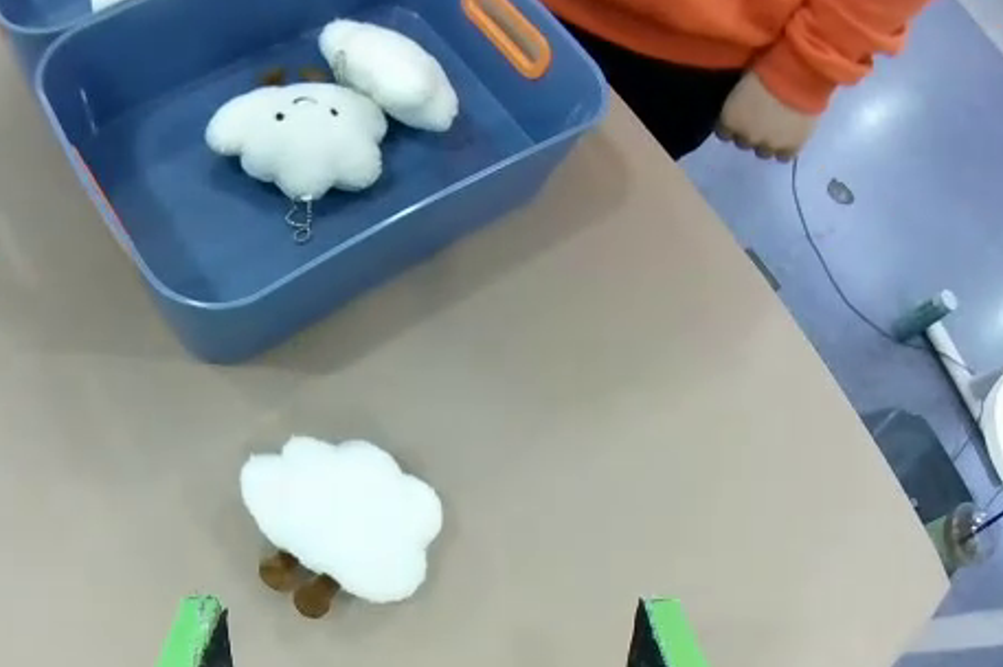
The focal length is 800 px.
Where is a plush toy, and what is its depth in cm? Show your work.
Pixel: (339, 516)
Edges: (266, 535), (438, 500)
Span in pixels = sqrt((438 - 266)**2 + (535 - 500)**2) = 176 px
Actual span ~ 8.7 cm
Depth = focal length * actual span / span in pixels = 800 * 8.7 / 176 = 39.5 cm
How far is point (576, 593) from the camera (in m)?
0.43
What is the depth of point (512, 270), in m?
0.48
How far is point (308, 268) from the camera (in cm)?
35.6
